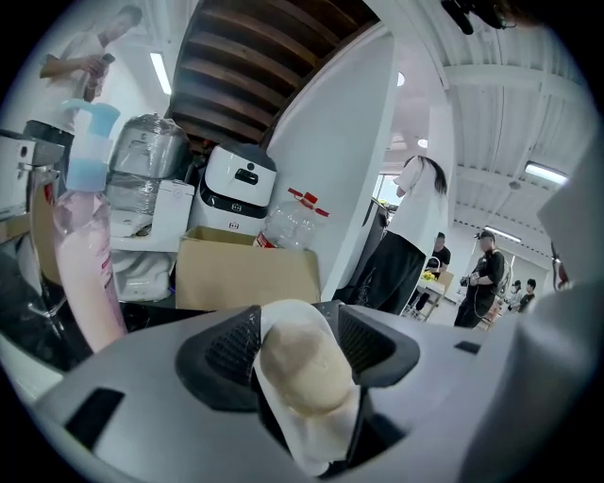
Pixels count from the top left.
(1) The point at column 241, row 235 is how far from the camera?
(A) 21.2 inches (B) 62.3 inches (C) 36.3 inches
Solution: C
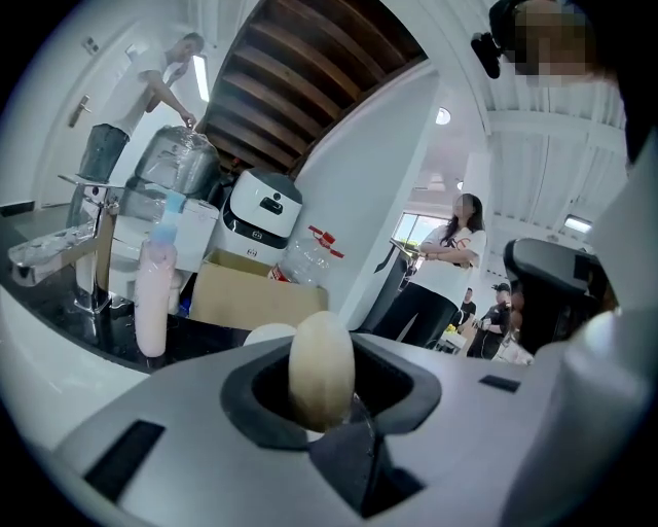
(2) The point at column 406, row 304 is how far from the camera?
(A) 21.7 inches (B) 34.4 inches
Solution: B
